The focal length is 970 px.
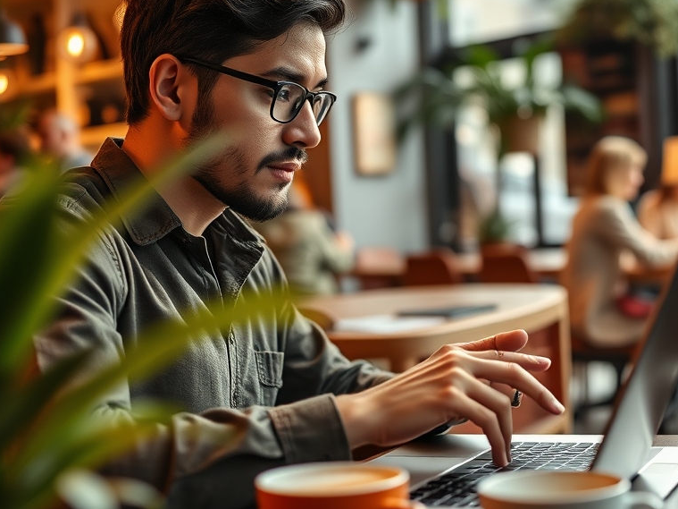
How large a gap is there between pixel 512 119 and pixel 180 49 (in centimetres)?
575

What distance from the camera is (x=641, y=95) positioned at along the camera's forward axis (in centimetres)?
671

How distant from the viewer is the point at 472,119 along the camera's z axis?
26.0ft

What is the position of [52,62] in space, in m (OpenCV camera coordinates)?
(-2.17, -1.45, 7.52)

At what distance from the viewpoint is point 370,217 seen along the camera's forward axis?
7.83 meters

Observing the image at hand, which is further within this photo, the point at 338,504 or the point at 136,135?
the point at 136,135

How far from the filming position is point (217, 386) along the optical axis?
1.35 metres

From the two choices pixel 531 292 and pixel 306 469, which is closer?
pixel 306 469

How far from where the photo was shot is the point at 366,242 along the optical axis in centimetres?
776

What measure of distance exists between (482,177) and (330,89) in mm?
1468

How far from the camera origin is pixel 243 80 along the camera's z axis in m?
1.42

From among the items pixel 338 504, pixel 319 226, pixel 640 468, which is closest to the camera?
pixel 338 504

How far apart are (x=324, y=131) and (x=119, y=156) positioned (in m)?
6.14

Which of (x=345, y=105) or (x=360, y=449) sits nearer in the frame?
(x=360, y=449)

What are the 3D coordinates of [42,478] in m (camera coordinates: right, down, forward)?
(-0.13, 0.10, 0.43)

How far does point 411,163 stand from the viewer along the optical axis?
8172 mm

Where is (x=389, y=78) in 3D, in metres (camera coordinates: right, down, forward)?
(0.41, -1.44, 7.98)

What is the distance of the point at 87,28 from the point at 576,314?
12.3 feet

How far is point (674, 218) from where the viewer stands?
18.5 ft

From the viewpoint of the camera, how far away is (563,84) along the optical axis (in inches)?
277

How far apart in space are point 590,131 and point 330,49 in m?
2.07

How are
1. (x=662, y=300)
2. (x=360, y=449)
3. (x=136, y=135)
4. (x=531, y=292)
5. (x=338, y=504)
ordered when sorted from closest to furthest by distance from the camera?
(x=338, y=504) < (x=662, y=300) < (x=360, y=449) < (x=136, y=135) < (x=531, y=292)

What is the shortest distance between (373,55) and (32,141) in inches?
130
